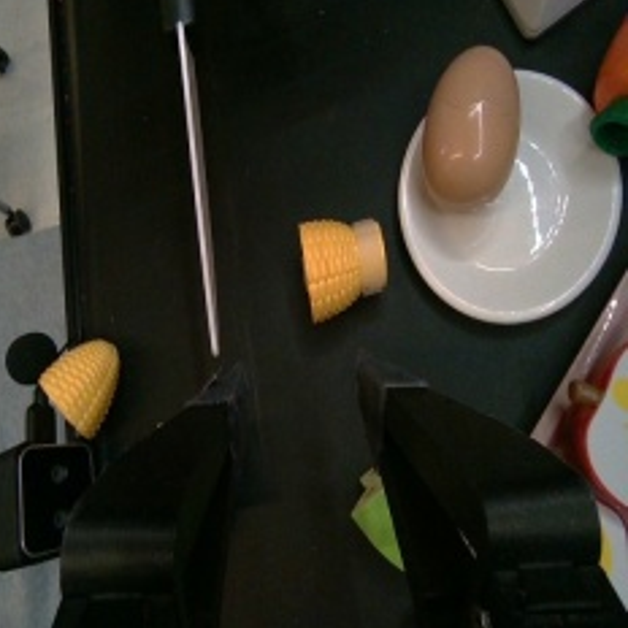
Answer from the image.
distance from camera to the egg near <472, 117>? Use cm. 19.0 centimeters
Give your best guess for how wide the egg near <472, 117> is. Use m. 0.042 meters
